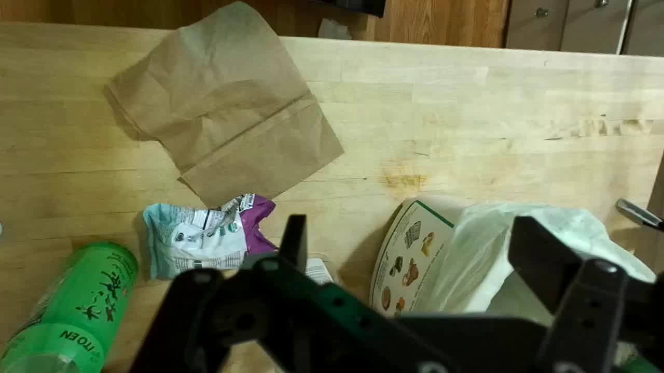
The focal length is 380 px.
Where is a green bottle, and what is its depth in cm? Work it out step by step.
Pixel: (78, 313)
Edge pixels: (45, 297), (111, 346)
Apparent size = √((111 - 45)² + (346 - 297)²) = 82 px
True size ≈ 6.6 cm
Distance from the camera = focal length · true size / apparent size = 380 · 6.6 / 82 = 30.6 cm
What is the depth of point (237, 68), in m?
0.381
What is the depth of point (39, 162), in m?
0.371
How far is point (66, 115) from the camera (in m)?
0.365
